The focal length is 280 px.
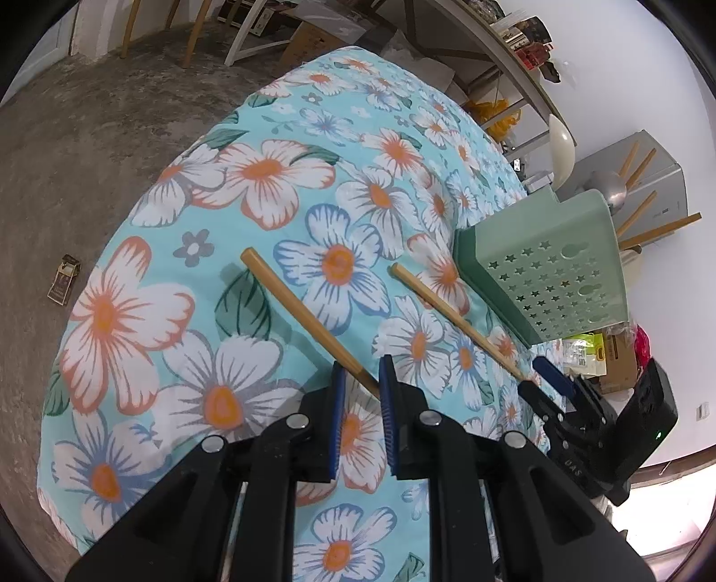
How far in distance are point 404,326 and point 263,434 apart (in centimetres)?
10.8

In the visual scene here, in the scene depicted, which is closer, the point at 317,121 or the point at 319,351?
the point at 319,351

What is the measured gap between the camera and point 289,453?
0.204ft

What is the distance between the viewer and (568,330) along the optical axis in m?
0.25

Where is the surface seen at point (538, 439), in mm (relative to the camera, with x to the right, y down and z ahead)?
(225, 173, 259)

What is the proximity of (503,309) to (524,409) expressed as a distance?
11.7 centimetres

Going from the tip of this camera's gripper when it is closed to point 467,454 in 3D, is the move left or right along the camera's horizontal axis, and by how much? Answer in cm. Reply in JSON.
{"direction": "right", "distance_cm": 2.9}

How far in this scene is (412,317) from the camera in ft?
0.55

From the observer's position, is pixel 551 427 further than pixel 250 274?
Yes

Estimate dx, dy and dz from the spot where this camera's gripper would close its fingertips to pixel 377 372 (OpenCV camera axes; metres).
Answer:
(0.010, 0.003, 0.011)

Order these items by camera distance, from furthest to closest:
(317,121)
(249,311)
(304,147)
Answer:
1. (317,121)
2. (304,147)
3. (249,311)

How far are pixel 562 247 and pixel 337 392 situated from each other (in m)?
0.20

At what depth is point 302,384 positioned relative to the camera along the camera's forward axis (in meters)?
0.12

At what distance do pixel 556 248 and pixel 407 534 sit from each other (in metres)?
0.23

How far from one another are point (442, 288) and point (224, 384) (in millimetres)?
155

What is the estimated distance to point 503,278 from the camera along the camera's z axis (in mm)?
223

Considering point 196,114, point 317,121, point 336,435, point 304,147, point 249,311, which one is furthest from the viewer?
point 196,114

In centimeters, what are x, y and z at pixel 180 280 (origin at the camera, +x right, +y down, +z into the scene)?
(-7.3, -0.9, 9.6)

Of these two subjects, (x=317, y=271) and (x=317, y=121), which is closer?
(x=317, y=271)

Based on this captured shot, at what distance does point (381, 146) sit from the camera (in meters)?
0.20

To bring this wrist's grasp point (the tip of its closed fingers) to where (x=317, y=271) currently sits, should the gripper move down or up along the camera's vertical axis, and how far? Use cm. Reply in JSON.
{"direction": "up", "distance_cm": 5.0}

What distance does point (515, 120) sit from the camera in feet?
4.49

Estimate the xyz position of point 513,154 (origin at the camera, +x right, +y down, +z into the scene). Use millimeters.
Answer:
(589, -558, 818)

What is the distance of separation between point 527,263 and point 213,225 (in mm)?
226

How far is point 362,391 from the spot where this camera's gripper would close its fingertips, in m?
0.01

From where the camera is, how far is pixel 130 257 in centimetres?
8.8

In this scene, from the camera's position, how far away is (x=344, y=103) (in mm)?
201
